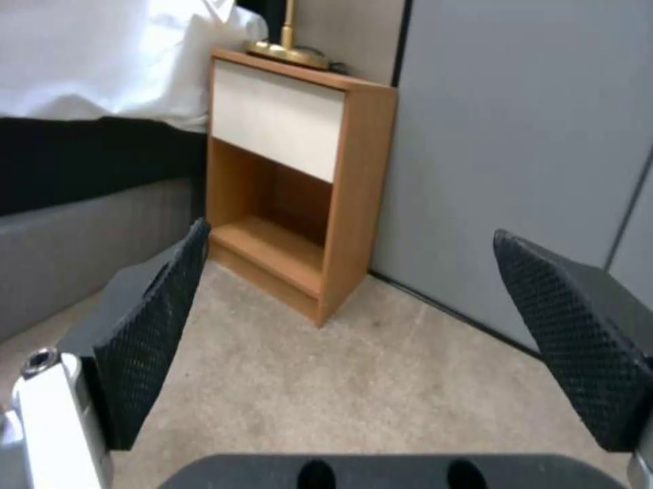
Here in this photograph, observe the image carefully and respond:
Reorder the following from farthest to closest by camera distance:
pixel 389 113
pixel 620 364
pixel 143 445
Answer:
pixel 389 113 > pixel 143 445 > pixel 620 364

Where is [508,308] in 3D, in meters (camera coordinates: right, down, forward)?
(0.465, 0.125, 0.847)

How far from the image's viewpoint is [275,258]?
0.851m

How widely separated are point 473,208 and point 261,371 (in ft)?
1.949

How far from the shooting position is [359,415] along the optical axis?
0.580 m

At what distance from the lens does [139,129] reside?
709 mm

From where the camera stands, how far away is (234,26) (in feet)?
2.684

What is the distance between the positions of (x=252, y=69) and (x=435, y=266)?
60.1 centimetres

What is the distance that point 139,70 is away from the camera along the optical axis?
25.59 inches

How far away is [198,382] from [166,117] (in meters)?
0.431

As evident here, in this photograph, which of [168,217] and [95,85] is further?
[168,217]

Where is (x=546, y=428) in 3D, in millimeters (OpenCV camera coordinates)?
(432, 274, 648)

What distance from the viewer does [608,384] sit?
0.074 meters

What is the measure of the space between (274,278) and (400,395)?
370 mm

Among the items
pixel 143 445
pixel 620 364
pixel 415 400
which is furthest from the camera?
pixel 415 400

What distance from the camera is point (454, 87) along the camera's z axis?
805 mm

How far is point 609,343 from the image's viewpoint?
0.239 ft

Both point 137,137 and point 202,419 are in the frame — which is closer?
point 202,419

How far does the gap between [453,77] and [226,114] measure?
1.799ft

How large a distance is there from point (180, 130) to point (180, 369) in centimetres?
44.2

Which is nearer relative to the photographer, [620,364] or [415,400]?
[620,364]

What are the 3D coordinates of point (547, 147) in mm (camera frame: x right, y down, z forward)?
(494, -161, 737)

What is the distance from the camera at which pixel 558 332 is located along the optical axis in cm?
8.9
